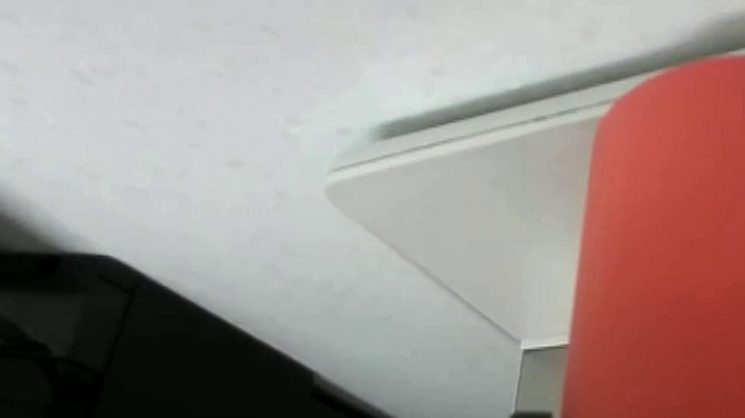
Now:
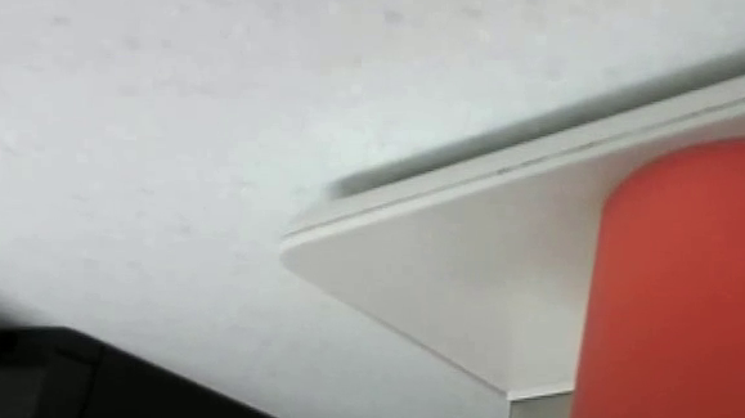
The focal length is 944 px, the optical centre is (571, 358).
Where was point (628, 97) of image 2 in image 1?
[657, 61]
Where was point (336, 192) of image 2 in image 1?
[380, 134]
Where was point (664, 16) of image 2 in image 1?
out of view
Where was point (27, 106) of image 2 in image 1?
[103, 35]
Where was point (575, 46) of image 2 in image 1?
[613, 10]
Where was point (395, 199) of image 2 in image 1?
[438, 142]
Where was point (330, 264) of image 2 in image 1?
[371, 200]
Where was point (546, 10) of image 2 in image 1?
out of view
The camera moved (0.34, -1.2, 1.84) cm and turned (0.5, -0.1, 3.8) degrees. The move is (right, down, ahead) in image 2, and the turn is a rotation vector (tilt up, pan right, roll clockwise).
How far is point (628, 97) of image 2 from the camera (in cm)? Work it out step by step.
Same point in image 1: (657, 61)
Lens distortion: small
Corrected for the turn = (657, 61) rotated by (-0.5, 0.1, -3.8) degrees = (639, 65)
Disparity in y = 65 - 97 = -32 px
Pixels from centre = 65 - 358 = -293 px
Depth = (focal length · move down - pixels from centre · move ahead) / disparity = (944 · (-1.2) - (-293) · 1.84) / (-32) = (-1132.8 - (-539.12)) / (-32) = -593.68 / (-32) = 18.6 cm
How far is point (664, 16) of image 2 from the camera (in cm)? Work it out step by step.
Same point in image 1: out of view, so can't triangulate
Estimated depth ≈ 16.7 cm
